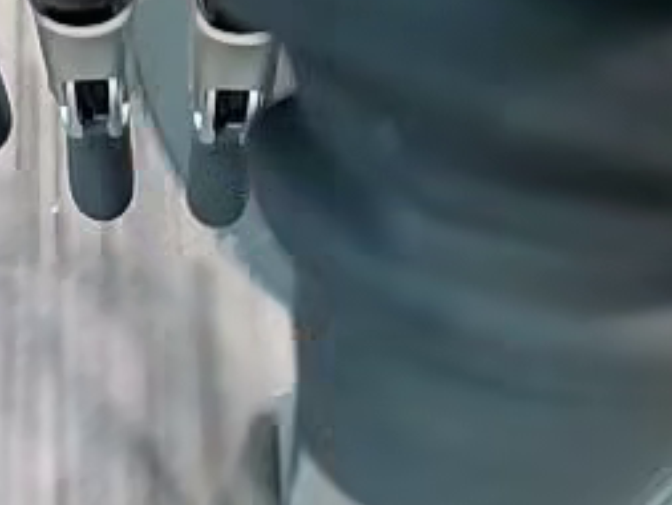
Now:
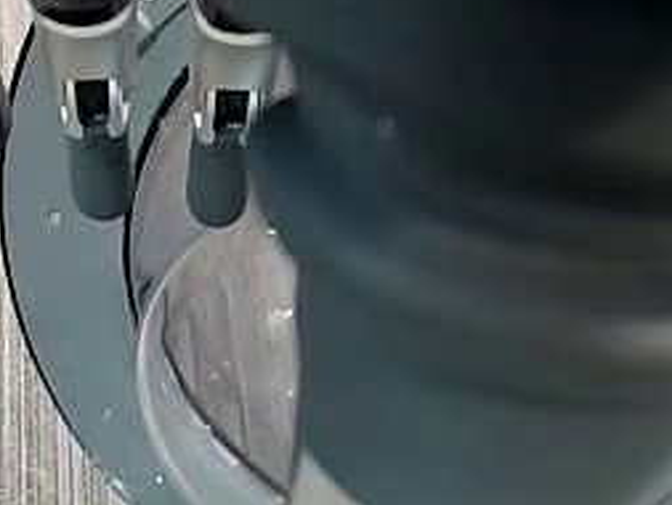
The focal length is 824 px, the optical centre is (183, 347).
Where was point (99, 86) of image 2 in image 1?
on the gripper
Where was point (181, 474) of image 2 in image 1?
hidden
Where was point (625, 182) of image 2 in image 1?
on the gripper
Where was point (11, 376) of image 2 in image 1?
hidden
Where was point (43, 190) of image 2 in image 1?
out of view
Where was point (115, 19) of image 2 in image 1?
on the gripper
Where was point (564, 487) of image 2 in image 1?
on the gripper
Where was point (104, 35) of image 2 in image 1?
on the gripper
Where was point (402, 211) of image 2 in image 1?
on the gripper
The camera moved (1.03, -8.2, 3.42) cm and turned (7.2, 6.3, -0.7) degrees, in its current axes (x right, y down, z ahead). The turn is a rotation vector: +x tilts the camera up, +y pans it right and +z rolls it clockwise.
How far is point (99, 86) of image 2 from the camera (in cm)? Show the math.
Match in image 1: it moves with the camera, so can't triangulate
Depth ≈ 15.6 cm
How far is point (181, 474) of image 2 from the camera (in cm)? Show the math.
Match in image 1: hidden, so can't triangulate
Depth ≈ 48.4 cm
